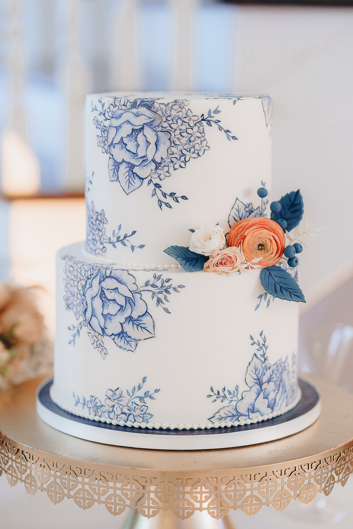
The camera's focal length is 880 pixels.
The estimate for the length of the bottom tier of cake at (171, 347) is 20.3 cm.
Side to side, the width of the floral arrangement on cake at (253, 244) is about 13.4 cm.
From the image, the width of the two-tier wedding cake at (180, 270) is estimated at 19.9 cm.
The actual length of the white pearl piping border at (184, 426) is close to 20.3 cm.
